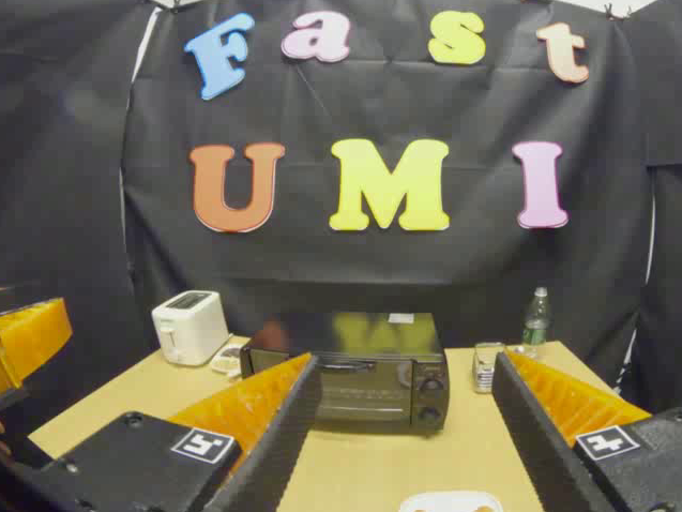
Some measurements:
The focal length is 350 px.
- Compute the depth difference, the white toaster at pixel (191, 326) minus the black electric oven at pixel (357, 379). Answer in millimetres. Return JSON.
- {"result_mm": 223}
- At what distance from the camera does the spot at pixel (519, 74) appear (millimetres)? Return JSON.
- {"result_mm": 899}
- Range to the spot at pixel (475, 355) (millimetres)? Return JSON.
- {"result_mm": 742}
